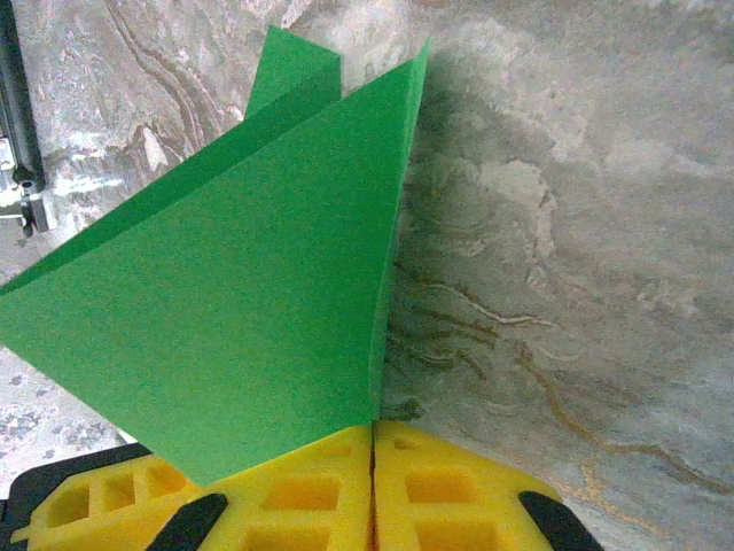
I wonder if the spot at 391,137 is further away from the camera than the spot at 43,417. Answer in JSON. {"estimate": false}
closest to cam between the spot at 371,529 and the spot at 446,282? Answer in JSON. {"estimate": "spot at 371,529"}
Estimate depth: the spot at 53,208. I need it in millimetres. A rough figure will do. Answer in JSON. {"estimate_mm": 408}
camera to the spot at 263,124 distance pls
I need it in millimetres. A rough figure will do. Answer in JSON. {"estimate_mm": 90}
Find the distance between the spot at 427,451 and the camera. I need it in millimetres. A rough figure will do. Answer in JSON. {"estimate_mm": 77}
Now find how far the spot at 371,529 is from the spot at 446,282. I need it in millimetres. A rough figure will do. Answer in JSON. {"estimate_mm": 51}
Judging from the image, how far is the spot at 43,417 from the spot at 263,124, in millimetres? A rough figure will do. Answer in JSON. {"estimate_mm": 709}
